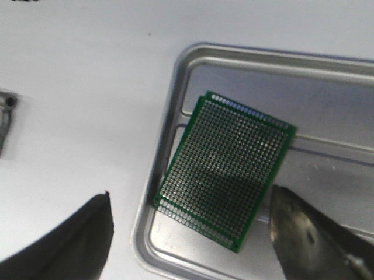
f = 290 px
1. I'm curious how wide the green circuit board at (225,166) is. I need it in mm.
Approximately 61 mm.
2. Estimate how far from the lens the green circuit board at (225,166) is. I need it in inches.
Approximately 7 in.
